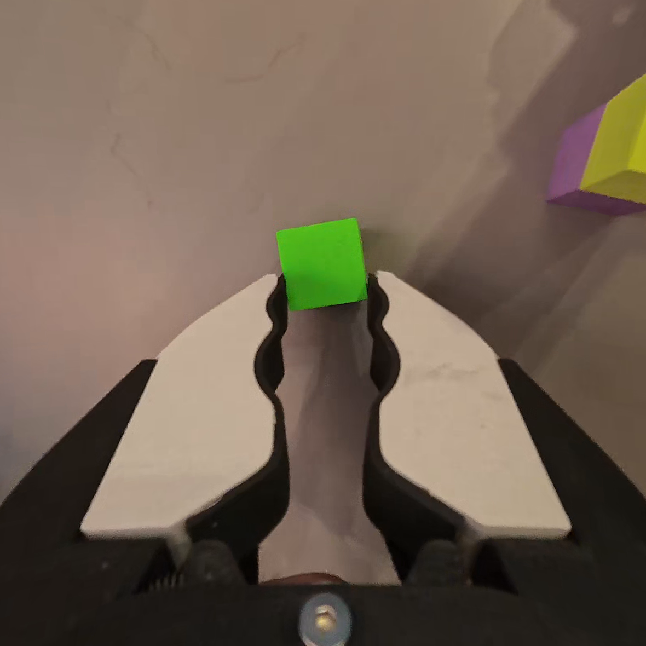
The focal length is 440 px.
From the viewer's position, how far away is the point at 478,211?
157 mm

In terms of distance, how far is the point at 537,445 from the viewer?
74 mm

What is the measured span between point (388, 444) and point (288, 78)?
14.0cm

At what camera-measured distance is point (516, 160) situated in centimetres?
15.3

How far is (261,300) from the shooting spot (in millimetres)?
111

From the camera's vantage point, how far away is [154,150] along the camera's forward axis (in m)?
0.168

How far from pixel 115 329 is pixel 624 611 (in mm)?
175

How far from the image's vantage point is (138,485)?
0.069 metres

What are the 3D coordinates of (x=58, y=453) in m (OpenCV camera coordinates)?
(-0.044, 0.022, 0.074)

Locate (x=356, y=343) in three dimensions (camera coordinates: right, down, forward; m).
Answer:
(0.013, 0.008, 0.167)

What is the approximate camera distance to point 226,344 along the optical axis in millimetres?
97

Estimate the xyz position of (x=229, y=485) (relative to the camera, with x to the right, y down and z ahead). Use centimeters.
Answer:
(-1.4, 2.5, 6.8)

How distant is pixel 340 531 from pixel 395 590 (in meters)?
0.134

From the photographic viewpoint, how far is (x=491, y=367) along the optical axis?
0.090 metres

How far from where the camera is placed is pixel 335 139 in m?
0.160
